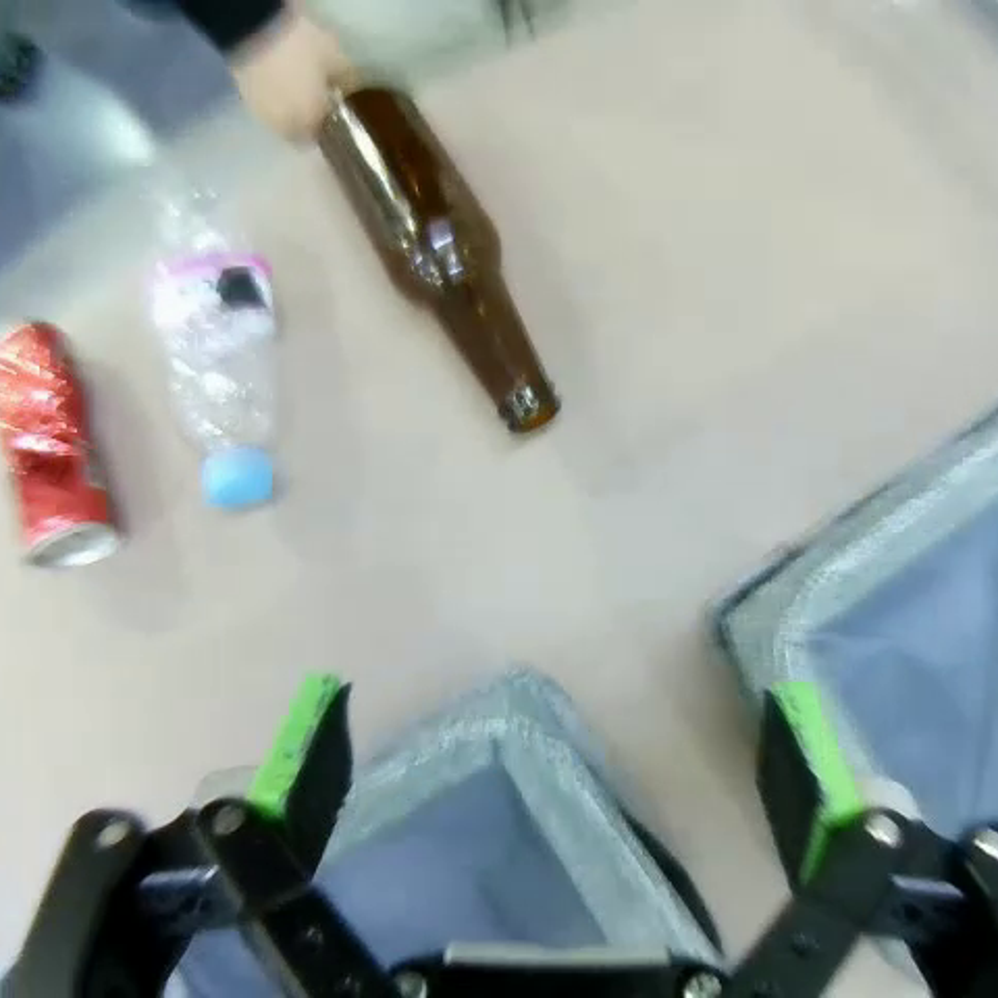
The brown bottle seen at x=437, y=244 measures 5.2 centimetres across.
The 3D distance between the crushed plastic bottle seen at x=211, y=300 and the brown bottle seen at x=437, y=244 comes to 11.2 centimetres.
